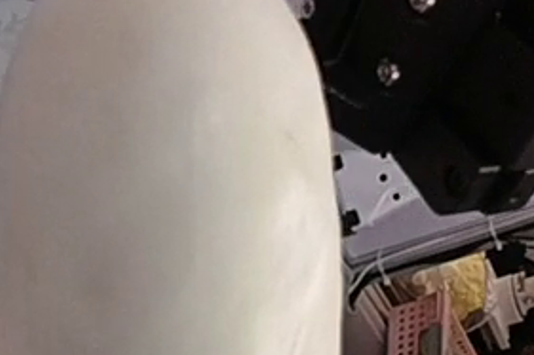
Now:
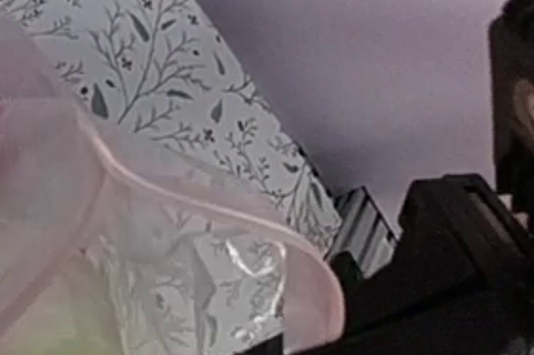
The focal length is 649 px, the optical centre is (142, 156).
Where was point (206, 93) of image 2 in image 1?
out of view
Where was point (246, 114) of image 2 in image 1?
hidden
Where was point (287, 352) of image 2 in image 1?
moved
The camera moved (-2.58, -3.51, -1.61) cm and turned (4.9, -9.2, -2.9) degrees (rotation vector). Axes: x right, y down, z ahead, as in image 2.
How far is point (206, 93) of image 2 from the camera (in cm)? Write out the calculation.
Same point in image 1: out of view, so can't triangulate
Estimated depth ~ 61.8 cm
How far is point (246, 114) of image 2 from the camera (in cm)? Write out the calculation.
Same point in image 1: hidden, so can't triangulate
Estimated depth ~ 65.1 cm
